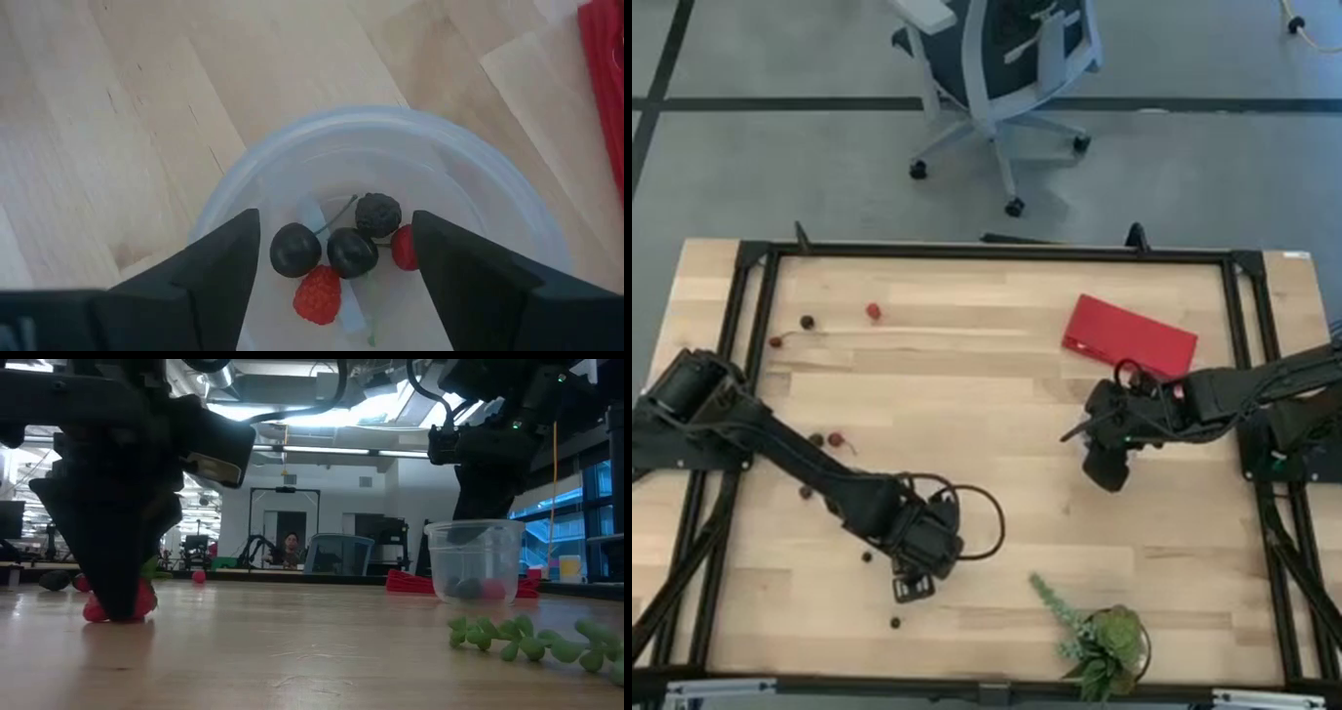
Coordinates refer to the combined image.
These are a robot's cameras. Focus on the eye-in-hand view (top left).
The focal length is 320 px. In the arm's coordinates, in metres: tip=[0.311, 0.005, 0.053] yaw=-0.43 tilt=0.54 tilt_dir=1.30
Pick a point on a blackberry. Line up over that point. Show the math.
Blackberry: pixel (377, 213)
Going straight down, the gripper lands at: (342, 228)
Gap right in the image ≈ 0.017 m
Gap up in the image ≈ 0.007 m
Image right, in the arm's axes = (cos(yaw), sin(yaw)) = (cos(-0.43), sin(-0.43)) = (0.909, -0.417)
Image up, in the arm's axes = (-sin(yaw), cos(yaw)) = (0.417, 0.909)
Move = gap right × image right + gap up × image up = 0.017 × (0.909, -0.417) + 0.007 × (0.417, 0.909) = (0.018, -0.001) m
Target = tip + move = (0.311, 0.005) + (0.018, -0.001) = (0.329, 0.004) m
Length of the move = √(0.018² + (-0.001)²) = 0.018 m
Lined up before moving (within 0.02 m)? 0.018 < 0.02, so yes
